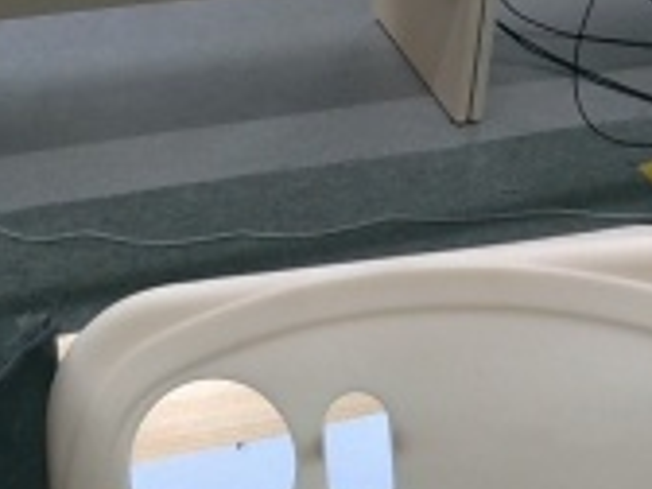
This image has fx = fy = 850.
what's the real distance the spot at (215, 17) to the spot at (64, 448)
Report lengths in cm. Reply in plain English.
In the real scene, the spot at (215, 17) and the spot at (64, 448) are separated by 226.1 cm, point to point.
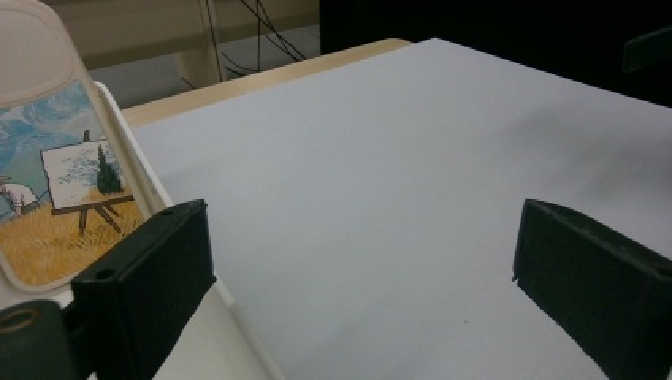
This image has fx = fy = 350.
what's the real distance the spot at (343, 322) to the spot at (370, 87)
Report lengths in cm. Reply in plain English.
In the real scene, the spot at (343, 322) and the spot at (370, 87) are separated by 35.1 cm, point to point.
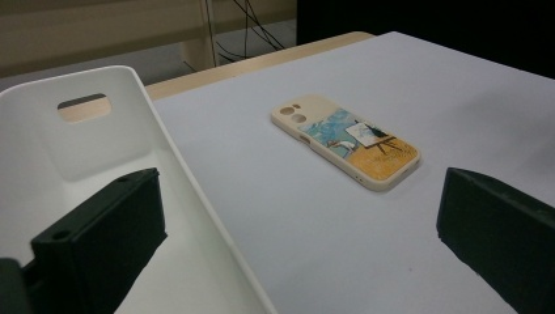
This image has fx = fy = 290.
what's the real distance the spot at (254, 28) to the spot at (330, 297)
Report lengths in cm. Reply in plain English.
In the real scene, the spot at (254, 28) and the spot at (330, 297) are separated by 237.3 cm, point to point.
